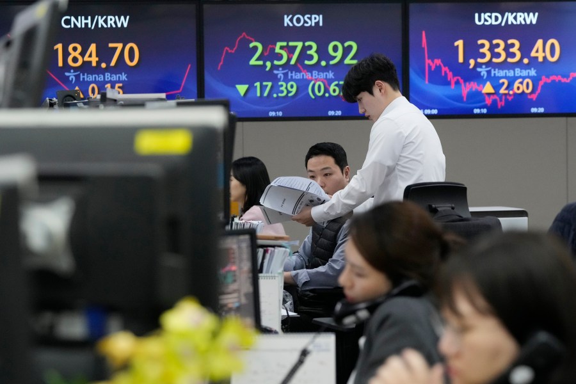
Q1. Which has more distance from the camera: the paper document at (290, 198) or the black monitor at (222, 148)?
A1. paper document

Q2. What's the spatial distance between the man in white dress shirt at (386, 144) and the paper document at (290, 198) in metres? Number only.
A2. 0.47

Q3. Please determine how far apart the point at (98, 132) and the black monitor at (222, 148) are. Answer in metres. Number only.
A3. 0.90

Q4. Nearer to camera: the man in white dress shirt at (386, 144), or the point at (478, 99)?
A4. man in white dress shirt at (386, 144)

